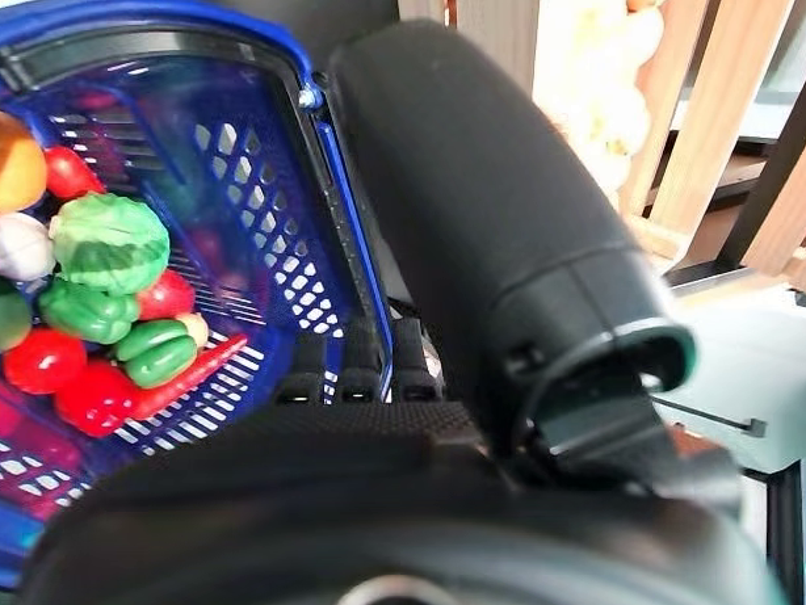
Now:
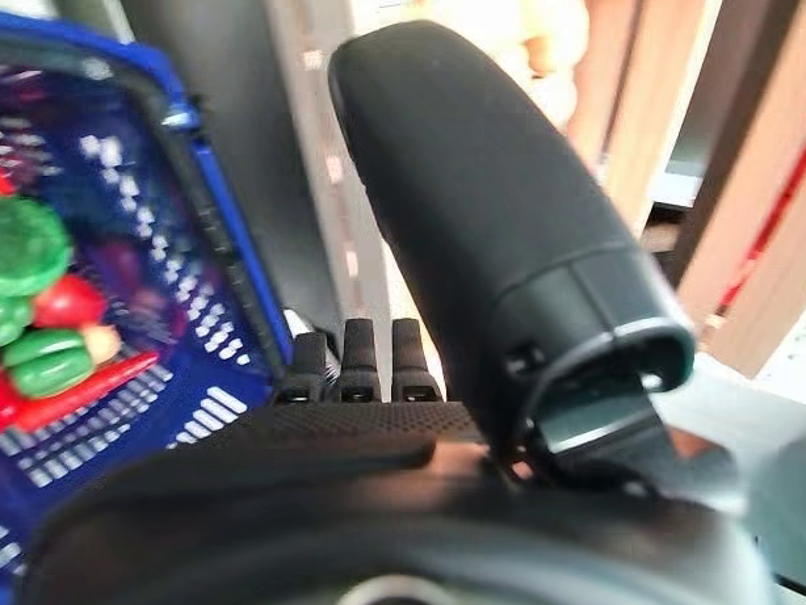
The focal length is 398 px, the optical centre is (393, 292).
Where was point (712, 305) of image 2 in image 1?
[797, 239]
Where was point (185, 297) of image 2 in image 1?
[282, 278]
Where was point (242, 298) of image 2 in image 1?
[352, 273]
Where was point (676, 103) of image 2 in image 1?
[771, 32]
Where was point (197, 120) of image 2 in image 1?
[321, 97]
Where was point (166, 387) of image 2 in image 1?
[259, 367]
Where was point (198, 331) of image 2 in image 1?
[295, 310]
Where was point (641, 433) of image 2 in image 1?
on the gripper
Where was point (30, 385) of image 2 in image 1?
[145, 375]
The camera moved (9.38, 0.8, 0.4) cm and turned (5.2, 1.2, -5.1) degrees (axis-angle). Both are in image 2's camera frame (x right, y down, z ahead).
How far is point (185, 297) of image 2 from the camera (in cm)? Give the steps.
Match in image 1: (282, 278)
Lens distortion: small
With the camera's turn undone = (282, 278) rotated by (-5.2, -1.2, 5.1) degrees = (273, 304)
Parallax in x = 273 − 185 = 88 px
Pixels from centre = 273 − 393 = -120 px
Depth = (focal length × move right − pixels from centre × move ahead) / parallax = (398 × 9.38 − (-120) × 0.4) / 88 = (3733.24 − (-48)) / 88 = 3781.24 / 88 = 43.0 cm
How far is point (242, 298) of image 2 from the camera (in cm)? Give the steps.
Match in image 1: (352, 273)
Lens distortion: small
With the camera's turn undone = (352, 273) rotated by (-5.2, -1.2, 5.1) degrees = (344, 305)
Parallax in x = 344 − 242 = 102 px
Pixels from centre = 344 − 393 = -49 px
Depth = (focal length × move right − pixels from centre × move ahead) / parallax = (398 × 9.38 − (-49) × 0.4) / 102 = (3733.24 − (-19.6)) / 102 = 3752.84 / 102 = 36.8 cm
